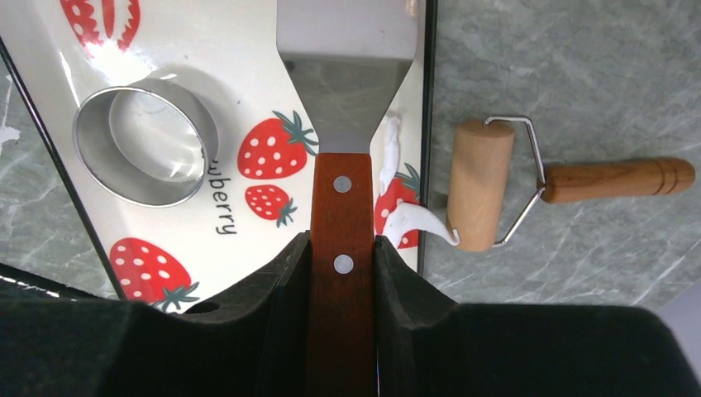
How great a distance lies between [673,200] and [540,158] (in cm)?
14.9

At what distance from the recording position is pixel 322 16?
176mm

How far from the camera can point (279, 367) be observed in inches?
3.08

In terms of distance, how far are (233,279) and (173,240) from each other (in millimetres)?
62

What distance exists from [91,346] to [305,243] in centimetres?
9.5

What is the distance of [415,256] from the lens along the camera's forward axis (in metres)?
0.312

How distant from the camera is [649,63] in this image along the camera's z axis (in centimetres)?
25.5

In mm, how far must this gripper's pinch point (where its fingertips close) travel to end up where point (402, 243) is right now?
167

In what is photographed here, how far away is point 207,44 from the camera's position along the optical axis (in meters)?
0.232

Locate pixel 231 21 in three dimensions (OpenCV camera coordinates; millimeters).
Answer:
(-80, -112, 227)

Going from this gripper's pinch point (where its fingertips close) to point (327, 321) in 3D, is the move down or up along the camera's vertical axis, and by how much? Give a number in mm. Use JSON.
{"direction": "down", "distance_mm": 20}

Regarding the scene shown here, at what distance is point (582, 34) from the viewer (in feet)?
0.798

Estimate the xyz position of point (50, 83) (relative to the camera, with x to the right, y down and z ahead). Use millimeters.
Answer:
(-203, -75, 235)

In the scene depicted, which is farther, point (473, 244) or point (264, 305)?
point (473, 244)

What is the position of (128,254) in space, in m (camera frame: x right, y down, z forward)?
(-0.194, 0.049, 0.302)

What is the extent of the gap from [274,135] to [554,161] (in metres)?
0.222

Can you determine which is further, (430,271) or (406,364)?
(430,271)

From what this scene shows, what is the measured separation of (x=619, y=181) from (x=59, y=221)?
44.4 centimetres

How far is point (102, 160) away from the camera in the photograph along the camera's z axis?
0.798 feet

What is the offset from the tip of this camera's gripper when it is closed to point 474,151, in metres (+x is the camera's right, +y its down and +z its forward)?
(0.085, -0.049, 0.092)

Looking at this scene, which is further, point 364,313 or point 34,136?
point 34,136

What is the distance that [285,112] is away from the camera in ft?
0.839

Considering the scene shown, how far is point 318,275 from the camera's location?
12.0 centimetres

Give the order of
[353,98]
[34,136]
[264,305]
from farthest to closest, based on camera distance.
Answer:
[34,136], [353,98], [264,305]

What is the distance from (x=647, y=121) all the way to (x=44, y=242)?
50.1cm

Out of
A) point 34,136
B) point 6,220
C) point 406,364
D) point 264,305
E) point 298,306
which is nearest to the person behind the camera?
point 406,364

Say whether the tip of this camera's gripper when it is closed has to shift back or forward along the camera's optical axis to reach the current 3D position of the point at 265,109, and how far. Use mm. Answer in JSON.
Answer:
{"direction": "forward", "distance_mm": 105}
